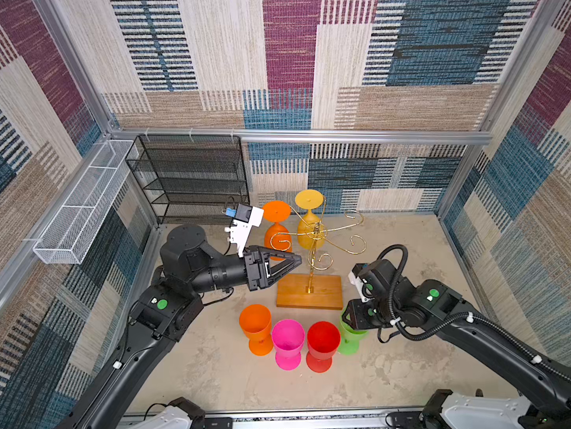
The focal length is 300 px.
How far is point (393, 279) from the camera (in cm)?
55.5
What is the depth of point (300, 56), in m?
0.807
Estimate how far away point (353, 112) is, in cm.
94.1
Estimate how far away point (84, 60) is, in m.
0.804
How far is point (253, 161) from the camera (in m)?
1.084
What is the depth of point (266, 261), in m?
0.503
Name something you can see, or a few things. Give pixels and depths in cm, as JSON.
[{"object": "red plastic wine glass", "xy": [323, 337], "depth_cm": 78.0}, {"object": "pink plastic wine glass", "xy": [288, 335], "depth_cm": 81.6}, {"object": "white wire mesh basket", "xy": [67, 239], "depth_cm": 71.3}, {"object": "black mesh shelf rack", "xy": [171, 169], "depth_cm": 107.7}]
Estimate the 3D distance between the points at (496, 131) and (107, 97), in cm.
119.1
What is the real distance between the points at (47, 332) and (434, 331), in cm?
83.8
